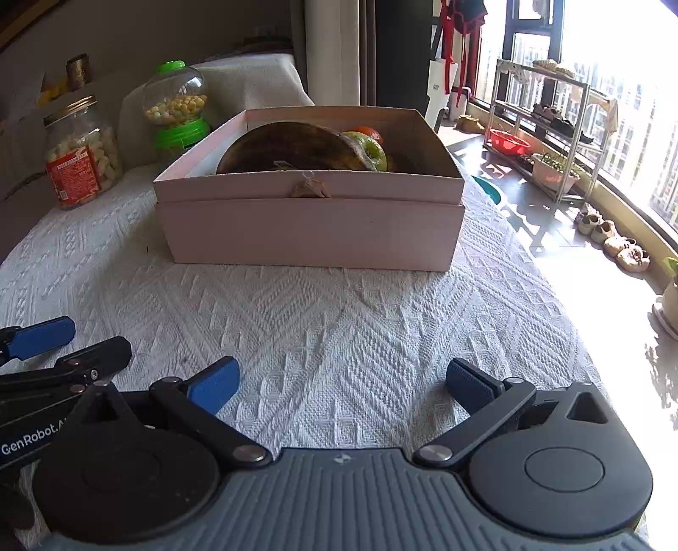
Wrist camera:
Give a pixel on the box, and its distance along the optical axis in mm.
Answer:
(309, 229), 190 millimetres
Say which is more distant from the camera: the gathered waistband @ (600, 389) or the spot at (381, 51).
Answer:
Not in this picture.
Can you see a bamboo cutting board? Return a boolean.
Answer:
False
